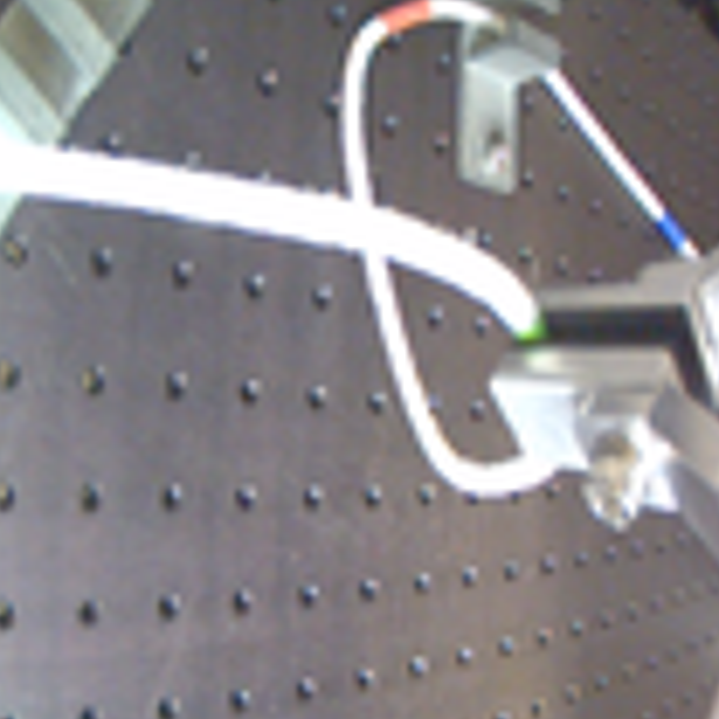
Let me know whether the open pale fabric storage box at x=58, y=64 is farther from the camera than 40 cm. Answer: I don't see an open pale fabric storage box.
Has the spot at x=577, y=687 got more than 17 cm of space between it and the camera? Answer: Yes.
